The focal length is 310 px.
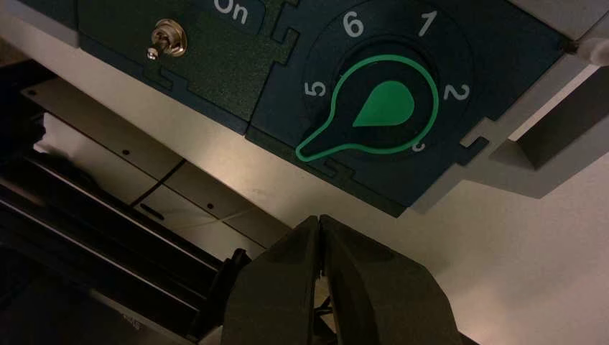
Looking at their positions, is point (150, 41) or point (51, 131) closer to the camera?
point (150, 41)

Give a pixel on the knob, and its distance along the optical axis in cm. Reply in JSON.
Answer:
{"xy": [374, 109], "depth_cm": 12.2}

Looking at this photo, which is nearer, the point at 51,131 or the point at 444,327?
the point at 444,327

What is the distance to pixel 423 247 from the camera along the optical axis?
30.3cm

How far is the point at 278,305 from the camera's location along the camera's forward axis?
70 mm

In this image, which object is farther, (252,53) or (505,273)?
(505,273)

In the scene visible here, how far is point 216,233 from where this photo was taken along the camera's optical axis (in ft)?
1.557

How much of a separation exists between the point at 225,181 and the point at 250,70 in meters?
0.182

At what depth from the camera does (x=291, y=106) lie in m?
0.152

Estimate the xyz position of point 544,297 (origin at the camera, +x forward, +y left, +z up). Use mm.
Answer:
(305, -243, -128)

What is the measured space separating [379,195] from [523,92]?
8.0cm

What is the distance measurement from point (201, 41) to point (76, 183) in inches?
12.10

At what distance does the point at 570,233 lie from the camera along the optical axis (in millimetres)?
257

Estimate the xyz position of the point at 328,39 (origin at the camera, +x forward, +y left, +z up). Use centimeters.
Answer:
(13.0, -1.1, 5.6)

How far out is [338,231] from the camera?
0.378ft

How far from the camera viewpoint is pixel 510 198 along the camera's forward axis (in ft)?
0.826

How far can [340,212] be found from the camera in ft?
0.981

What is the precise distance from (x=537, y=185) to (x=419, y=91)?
0.275ft
